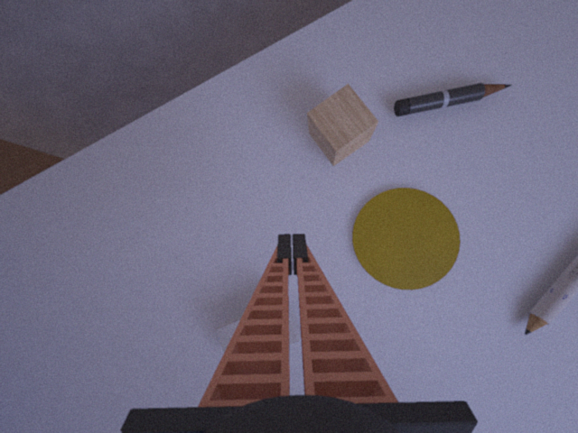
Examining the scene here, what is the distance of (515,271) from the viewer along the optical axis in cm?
23.6

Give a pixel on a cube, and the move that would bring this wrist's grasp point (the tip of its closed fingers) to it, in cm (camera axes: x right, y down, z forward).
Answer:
[341,124], offset (4.6, -10.1, 5.2)

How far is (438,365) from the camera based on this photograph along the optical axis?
0.237 metres

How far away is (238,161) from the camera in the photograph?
0.282 metres

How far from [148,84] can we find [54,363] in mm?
670

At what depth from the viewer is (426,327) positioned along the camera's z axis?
24.1cm

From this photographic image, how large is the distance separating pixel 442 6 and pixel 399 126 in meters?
0.141

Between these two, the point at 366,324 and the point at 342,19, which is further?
the point at 342,19

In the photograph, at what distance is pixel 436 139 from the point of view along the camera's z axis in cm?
25.6

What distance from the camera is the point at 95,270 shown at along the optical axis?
293mm

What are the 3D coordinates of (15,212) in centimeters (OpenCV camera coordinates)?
(-34.7, -0.5, 31.4)

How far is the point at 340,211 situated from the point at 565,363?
0.798 ft

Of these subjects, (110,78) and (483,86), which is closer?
(483,86)

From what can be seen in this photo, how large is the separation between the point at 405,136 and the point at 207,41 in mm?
624

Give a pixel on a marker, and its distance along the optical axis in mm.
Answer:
(445, 98), 243 mm

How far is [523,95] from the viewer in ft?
0.818

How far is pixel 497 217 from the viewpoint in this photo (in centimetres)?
24.2

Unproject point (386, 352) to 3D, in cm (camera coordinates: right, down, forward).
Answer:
(9.7, 13.4, 24.4)

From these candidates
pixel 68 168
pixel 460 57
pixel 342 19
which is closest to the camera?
pixel 460 57

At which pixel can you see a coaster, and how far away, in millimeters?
(405,238), 247 millimeters
